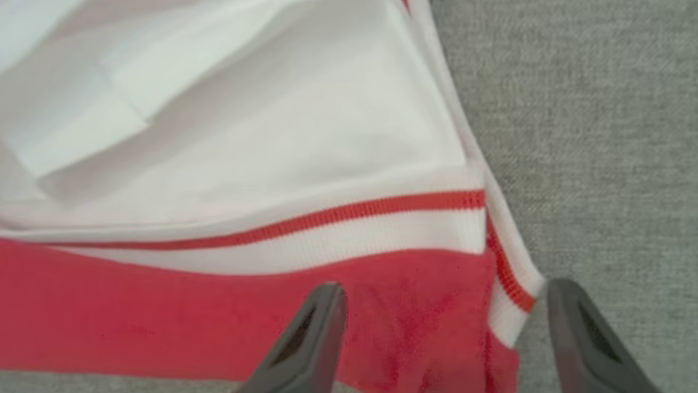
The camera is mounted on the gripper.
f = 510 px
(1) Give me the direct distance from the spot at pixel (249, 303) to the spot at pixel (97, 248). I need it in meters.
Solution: About 0.037 meters
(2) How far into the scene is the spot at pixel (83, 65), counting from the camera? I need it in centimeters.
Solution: About 11.1 centimeters
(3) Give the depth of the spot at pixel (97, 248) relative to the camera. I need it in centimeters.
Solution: About 12.6 centimeters
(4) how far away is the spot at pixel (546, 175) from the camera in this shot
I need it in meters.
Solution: About 0.109 meters
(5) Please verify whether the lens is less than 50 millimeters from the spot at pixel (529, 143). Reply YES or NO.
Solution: NO
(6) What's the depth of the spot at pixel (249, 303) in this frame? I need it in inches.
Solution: About 4.8 inches
